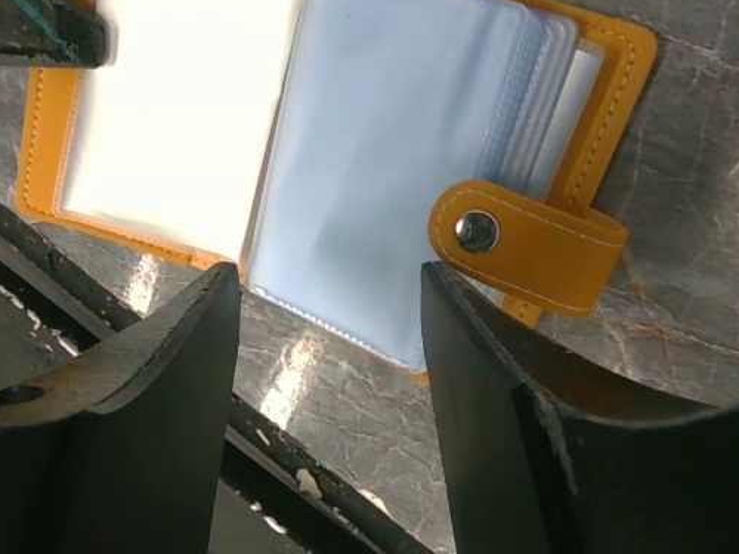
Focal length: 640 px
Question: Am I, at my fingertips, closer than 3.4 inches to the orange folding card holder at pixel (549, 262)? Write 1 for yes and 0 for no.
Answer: 1

